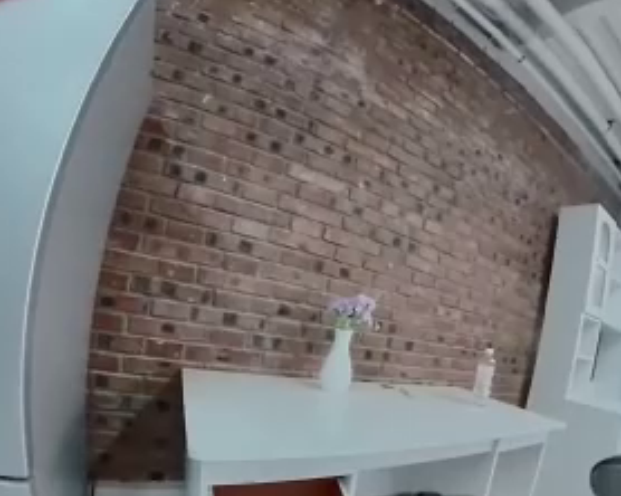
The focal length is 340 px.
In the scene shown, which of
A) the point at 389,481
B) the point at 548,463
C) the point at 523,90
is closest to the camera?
the point at 389,481

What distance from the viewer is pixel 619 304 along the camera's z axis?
161.3 cm

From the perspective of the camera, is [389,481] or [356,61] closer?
[389,481]

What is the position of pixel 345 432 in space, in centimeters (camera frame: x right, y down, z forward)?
(5.7, 39.0, 65.3)

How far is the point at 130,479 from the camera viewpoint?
91.4 cm

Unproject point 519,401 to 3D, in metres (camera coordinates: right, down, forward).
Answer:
(1.212, 0.887, 1.584)

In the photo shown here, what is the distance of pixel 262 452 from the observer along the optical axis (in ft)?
1.675

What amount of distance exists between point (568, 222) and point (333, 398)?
68.97 inches

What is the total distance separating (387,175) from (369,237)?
269mm

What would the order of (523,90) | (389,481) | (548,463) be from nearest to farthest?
(389,481) → (548,463) → (523,90)

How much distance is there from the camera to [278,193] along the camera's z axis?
118.7 centimetres

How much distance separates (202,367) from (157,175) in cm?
59.3

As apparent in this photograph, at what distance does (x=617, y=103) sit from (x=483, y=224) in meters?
1.244

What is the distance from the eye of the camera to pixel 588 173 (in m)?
2.030

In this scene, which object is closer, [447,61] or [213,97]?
[213,97]

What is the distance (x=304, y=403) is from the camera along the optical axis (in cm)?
84.5

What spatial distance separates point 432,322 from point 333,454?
97.7cm

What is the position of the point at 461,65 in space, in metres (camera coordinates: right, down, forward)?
(0.687, -0.956, 1.557)

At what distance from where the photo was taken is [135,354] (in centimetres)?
98.4

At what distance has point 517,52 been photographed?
1517mm

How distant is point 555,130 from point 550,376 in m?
1.628

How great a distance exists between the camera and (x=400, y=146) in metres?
1.384

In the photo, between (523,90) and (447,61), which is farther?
(523,90)
